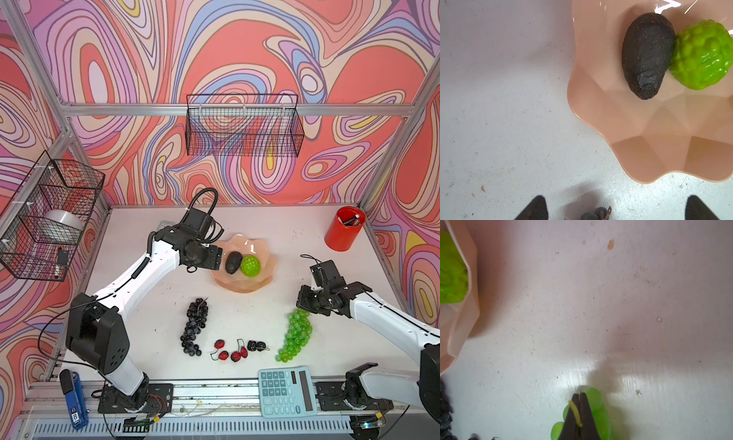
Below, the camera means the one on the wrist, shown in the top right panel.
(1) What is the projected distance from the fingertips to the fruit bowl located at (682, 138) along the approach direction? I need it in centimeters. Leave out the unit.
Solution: 13.7
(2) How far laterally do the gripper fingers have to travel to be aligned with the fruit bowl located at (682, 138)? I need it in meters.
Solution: 0.087 right
